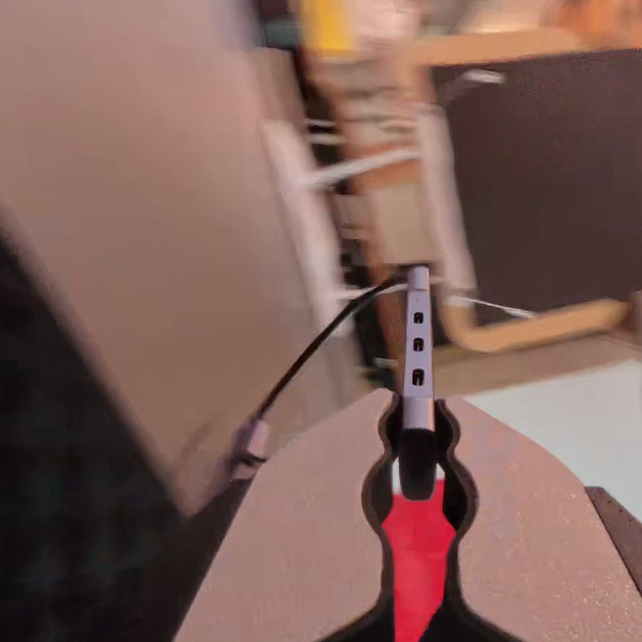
| the point at (213, 418) to the grey plug @ (249, 440) straight line (centimeters) | 2.9 |
| straight-line distance the slim grey hub @ (419, 340) to the point at (526, 237) (centimeters) | 52.7 |
| distance camera to the grey plug @ (249, 440) (centimeters) | 26.4 |
| camera range to the slim grey hub @ (419, 340) (centimeters) | 15.0 |
| the point at (549, 601) distance from viewpoint (centimeters) | 6.2 |
| front-most of the point at (213, 418), the point at (592, 259) | point at (213, 418) |
